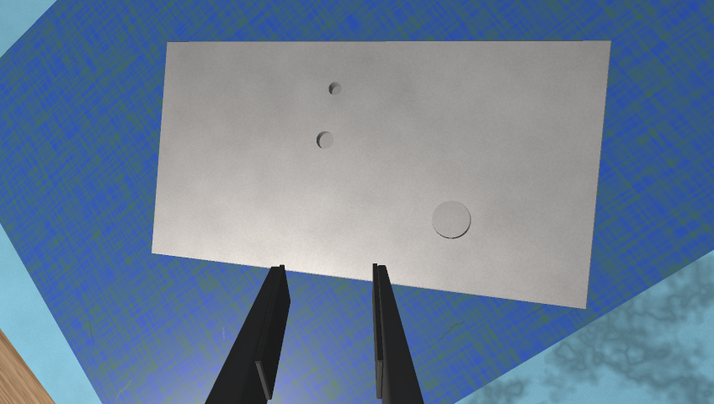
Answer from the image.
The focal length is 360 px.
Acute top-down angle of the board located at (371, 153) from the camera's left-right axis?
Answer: 5 degrees
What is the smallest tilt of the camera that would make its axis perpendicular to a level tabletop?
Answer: 11 degrees
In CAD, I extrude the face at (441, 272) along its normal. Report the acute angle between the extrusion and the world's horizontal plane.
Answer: 90 degrees
